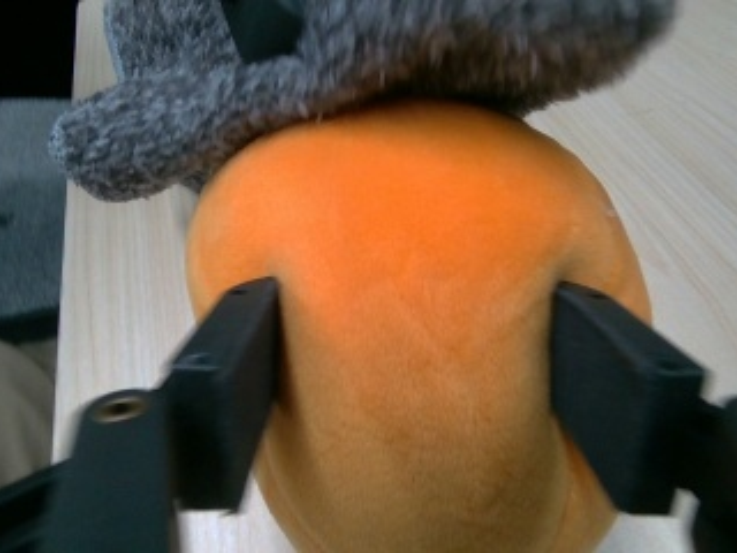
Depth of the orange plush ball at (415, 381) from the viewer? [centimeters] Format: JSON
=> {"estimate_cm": 7.8}
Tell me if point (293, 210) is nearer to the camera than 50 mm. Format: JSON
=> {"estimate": false}
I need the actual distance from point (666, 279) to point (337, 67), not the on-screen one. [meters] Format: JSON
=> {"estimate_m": 0.190}
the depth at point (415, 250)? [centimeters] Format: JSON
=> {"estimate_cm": 8.3}
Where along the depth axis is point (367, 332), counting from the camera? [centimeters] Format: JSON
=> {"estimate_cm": 7.9}
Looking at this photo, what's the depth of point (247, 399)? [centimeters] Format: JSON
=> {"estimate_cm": 7.2}
